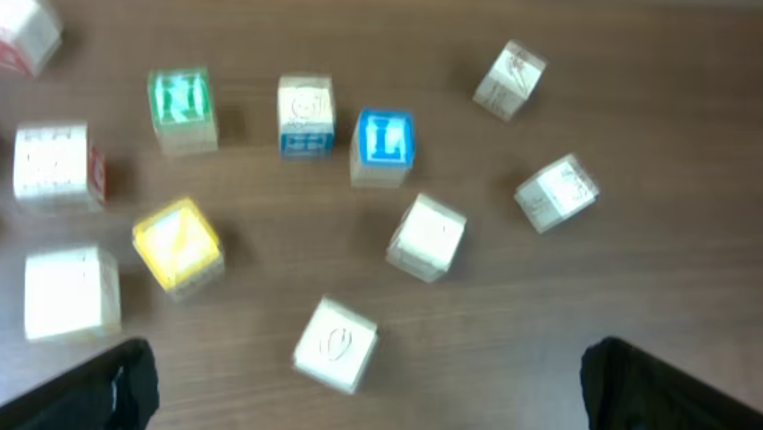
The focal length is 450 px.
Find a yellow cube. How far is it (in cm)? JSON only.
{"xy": [174, 235], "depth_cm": 21.1}
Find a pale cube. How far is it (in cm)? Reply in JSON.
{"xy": [338, 341], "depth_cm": 21.0}
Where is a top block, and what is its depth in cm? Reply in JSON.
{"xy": [307, 114], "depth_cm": 25.2}
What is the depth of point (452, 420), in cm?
23.6
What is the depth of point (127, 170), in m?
0.249
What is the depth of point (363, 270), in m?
0.257
